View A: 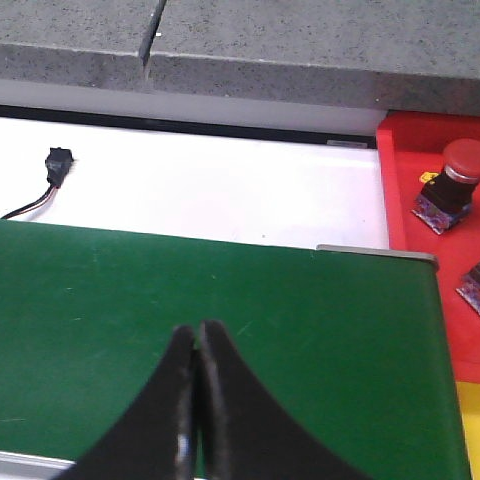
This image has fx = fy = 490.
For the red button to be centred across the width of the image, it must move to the left.
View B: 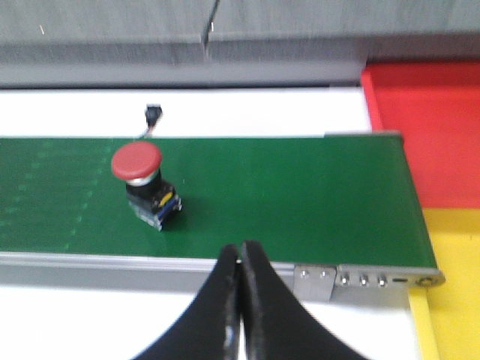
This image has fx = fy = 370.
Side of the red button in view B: left.
